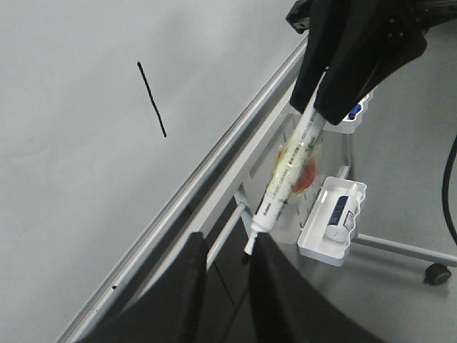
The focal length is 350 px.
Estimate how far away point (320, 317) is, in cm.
7.0
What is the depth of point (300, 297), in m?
0.079
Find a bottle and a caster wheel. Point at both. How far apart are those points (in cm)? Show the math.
Bottle: at (333, 225), depth ~ 64.1 cm
Caster wheel: at (437, 273), depth ~ 97.0 cm
Gap in the image plane ~ 42.6 cm
Depth gap = 97.0 - 64.1 = 32.9 cm
Total distance = sqrt(gap in the image plane**2 + depth gap**2) = sqrt(42.6**2 + 32.9**2) = 53.8 cm
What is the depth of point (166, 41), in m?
0.268
